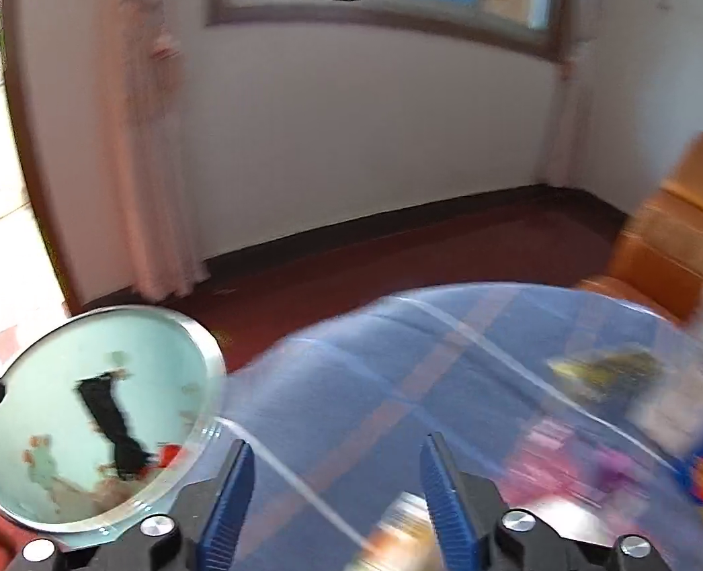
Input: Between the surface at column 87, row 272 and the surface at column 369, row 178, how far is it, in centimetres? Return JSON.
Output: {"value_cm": 106.1}
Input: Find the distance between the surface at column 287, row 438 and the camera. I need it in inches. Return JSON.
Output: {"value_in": 9.4}
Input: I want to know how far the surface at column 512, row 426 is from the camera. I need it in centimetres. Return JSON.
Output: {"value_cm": 26.3}
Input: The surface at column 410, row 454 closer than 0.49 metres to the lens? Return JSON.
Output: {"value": true}
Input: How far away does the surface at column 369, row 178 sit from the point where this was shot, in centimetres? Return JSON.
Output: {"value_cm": 158.1}
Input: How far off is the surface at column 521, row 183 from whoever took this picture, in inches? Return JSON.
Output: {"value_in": 87.3}
